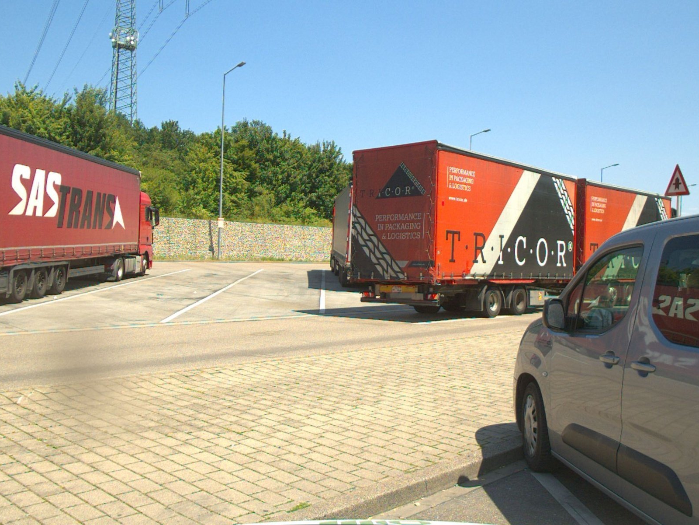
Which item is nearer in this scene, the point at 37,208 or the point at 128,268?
the point at 37,208

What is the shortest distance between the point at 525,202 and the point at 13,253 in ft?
44.1

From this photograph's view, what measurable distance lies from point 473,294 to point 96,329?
9243 millimetres

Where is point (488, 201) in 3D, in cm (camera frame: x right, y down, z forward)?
(356, -149, 1820)

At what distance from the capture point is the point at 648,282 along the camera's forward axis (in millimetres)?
3839

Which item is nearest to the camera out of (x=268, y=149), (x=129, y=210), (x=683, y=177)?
(x=683, y=177)

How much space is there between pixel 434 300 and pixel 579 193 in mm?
7713

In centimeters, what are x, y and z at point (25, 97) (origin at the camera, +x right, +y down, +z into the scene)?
(-1962, -950, 4233)

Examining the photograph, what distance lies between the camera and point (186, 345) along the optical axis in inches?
448

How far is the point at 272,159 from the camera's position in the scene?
56856mm

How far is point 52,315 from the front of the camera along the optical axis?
1563 cm

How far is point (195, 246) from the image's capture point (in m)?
47.1

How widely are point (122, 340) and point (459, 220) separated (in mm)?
8550

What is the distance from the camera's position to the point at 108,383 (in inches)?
280

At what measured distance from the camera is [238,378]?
7.78 m

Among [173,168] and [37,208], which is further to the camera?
[173,168]

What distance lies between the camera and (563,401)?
188 inches

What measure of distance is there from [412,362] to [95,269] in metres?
16.4

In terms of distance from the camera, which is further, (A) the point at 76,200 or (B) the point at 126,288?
(B) the point at 126,288

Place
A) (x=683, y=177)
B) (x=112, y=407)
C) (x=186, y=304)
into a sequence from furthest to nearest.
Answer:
(x=186, y=304) → (x=683, y=177) → (x=112, y=407)

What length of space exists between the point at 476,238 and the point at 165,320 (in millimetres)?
7791

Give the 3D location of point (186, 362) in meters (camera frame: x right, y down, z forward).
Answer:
(-2.20, 1.29, 9.48)

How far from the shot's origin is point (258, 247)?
168 ft
